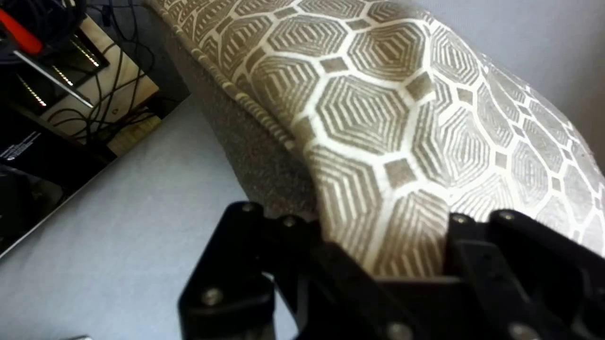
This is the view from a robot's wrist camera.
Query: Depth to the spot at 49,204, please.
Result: about 78.8 cm
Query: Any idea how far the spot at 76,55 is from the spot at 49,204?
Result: about 35.4 cm
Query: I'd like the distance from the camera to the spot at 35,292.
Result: about 47.8 cm
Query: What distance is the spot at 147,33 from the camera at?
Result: about 96.9 cm
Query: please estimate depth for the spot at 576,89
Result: about 62.9 cm
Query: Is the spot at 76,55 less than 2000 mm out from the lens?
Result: yes
